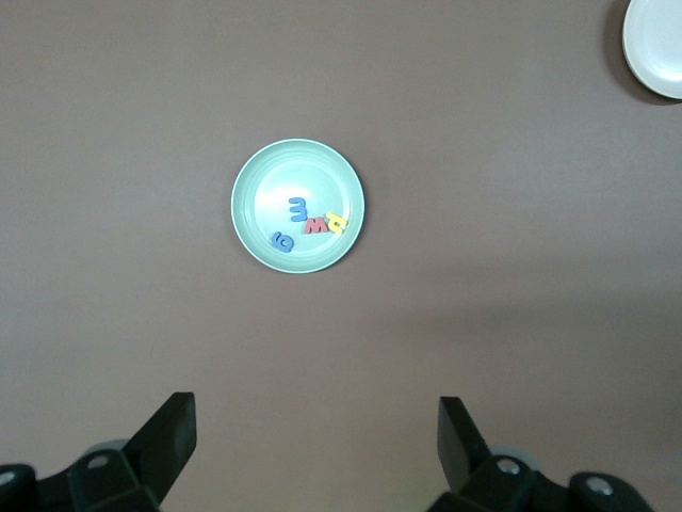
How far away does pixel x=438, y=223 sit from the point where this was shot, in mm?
Approximately 641 mm.
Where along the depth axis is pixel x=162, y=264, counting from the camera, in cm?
Approximately 65.3 cm.
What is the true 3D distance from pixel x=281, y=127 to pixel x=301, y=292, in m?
Approximately 0.257 m.
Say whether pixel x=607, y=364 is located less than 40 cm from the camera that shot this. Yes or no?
No.
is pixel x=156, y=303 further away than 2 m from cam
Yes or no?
No.
